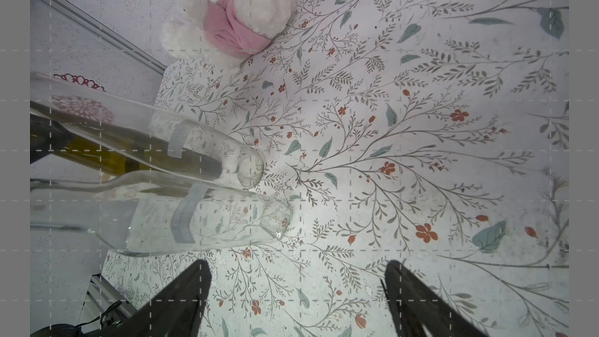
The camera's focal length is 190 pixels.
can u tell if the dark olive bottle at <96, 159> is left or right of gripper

Should be left.

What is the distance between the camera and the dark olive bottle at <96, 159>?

I'd estimate 0.264m.

